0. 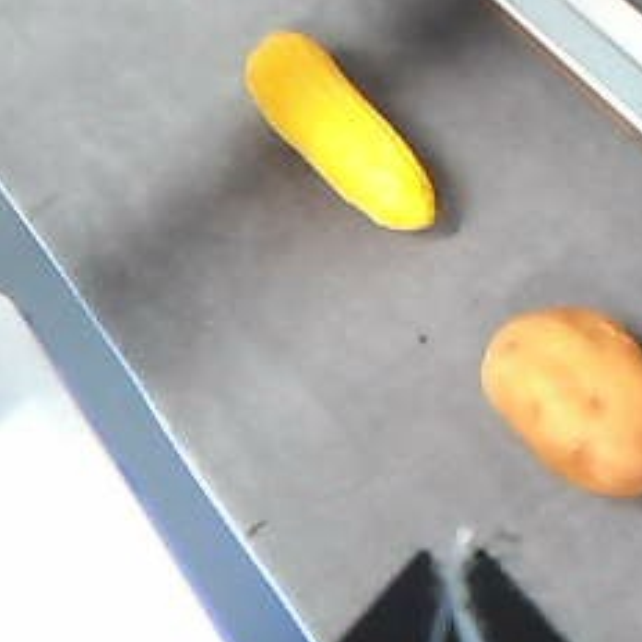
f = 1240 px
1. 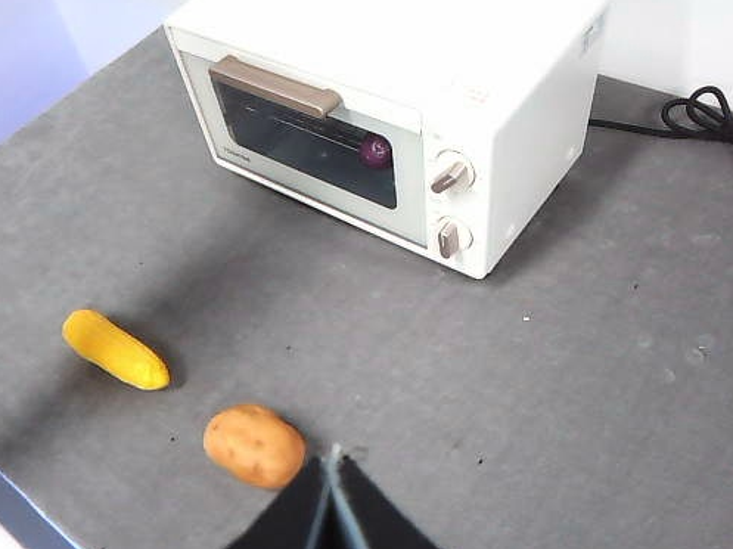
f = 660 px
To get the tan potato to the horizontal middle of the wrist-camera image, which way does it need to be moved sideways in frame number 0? Left
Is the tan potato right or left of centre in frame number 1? Left
